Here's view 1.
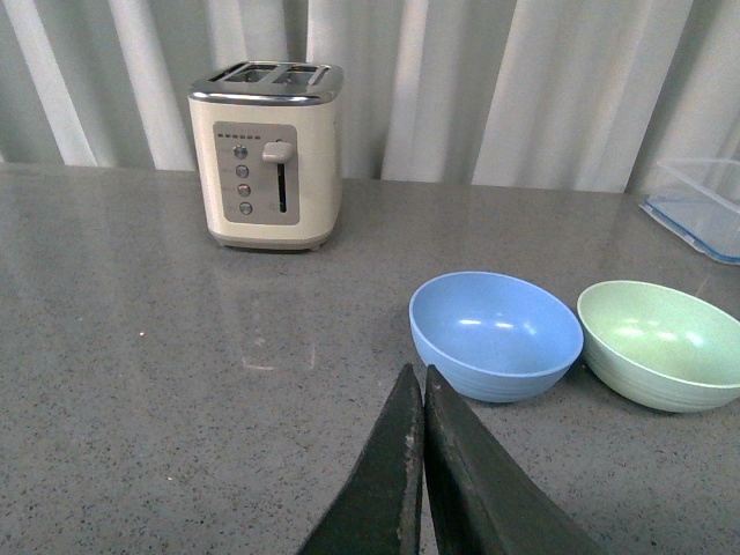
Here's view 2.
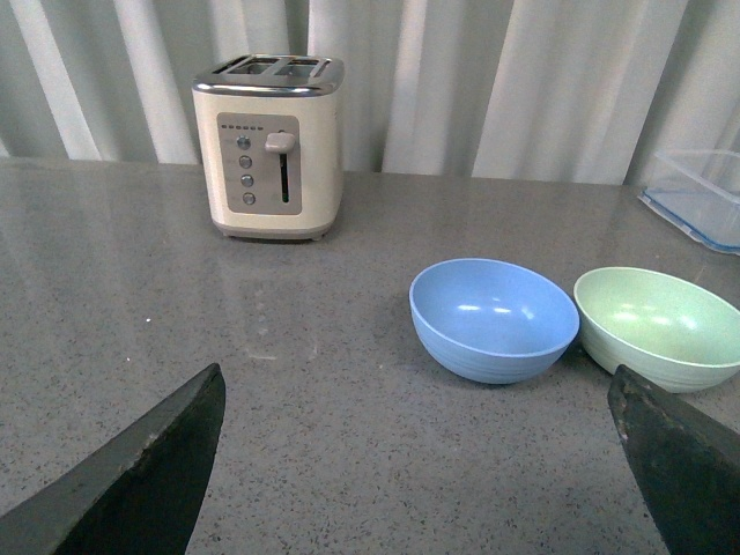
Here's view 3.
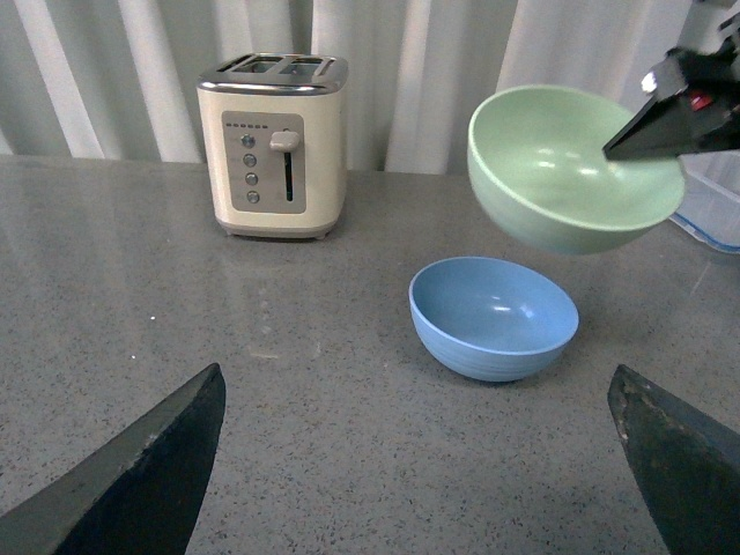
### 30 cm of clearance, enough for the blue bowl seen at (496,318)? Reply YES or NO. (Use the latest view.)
YES.

